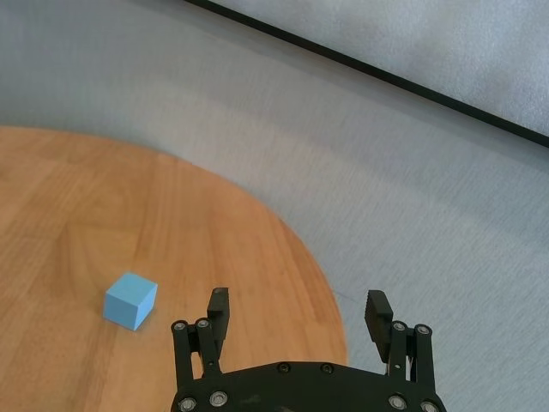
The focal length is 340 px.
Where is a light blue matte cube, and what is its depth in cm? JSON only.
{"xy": [130, 298], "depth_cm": 27.2}
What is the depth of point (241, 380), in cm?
10.4
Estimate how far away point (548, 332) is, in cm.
53.3
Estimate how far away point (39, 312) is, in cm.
26.8
